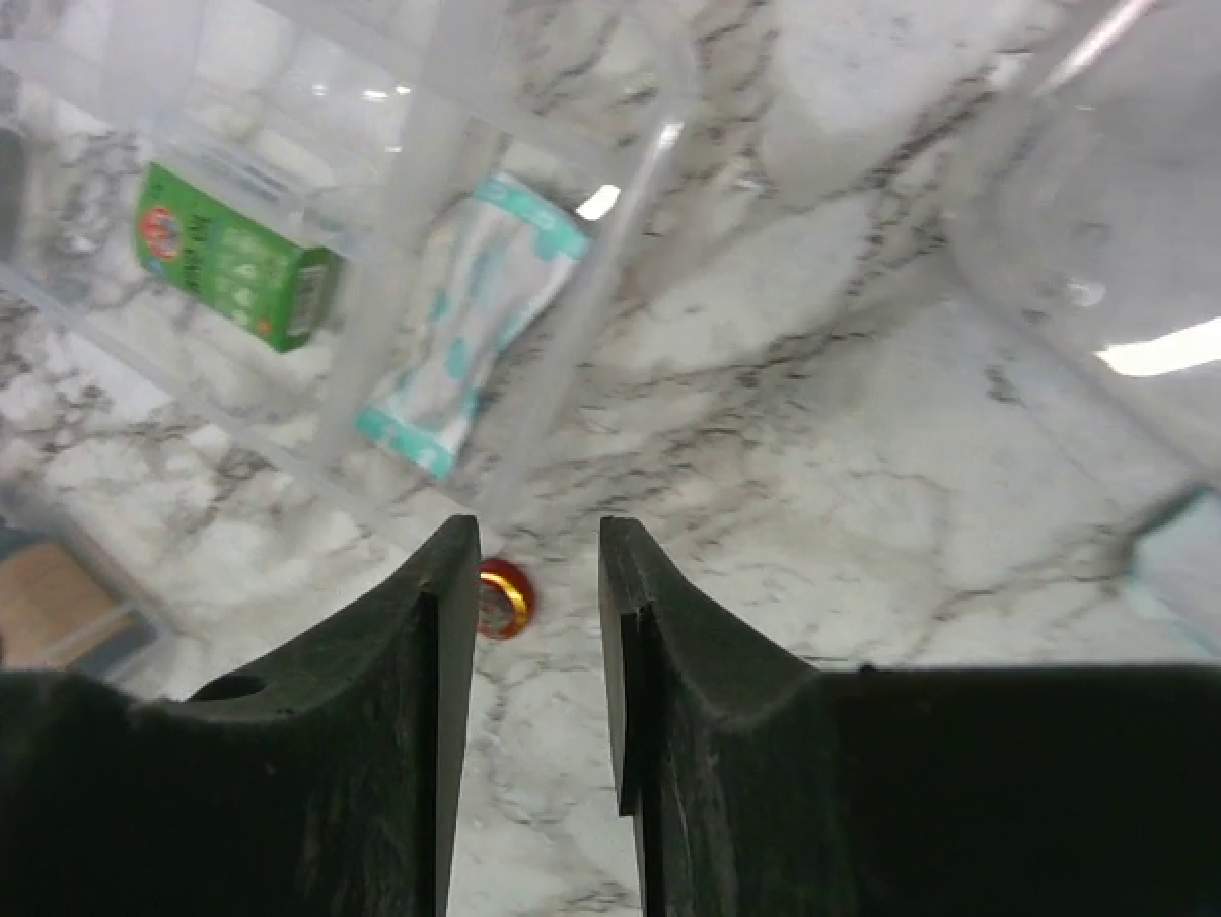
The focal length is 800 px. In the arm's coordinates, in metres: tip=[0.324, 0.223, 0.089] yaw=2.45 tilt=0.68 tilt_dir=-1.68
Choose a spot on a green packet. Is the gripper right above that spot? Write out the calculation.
Green packet: pixel (268, 283)
Where the gripper would land: (659, 420)
Error right in the picture ≈ -0.104 m
Error up in the picture ≈ 0.035 m
Picture right, in the arm's axes = (cos(yaw), sin(yaw)) = (cos(2.45), sin(2.45)) = (-0.770, 0.638)
Picture up, in the arm's axes = (-sin(yaw), cos(yaw)) = (-0.638, -0.770)
Move = error right × picture right + error up × picture up = -0.104 × (-0.770, 0.638) + 0.035 × (-0.638, -0.770) = (0.058, -0.093) m
Target = tip + move = (0.324, 0.223) + (0.058, -0.093) = (0.382, 0.130) m
Distance to move = √(0.058² + (-0.093)²) = 0.110 m
Lined up (within 0.02 m)? 0.110 ≥ 0.02, so no
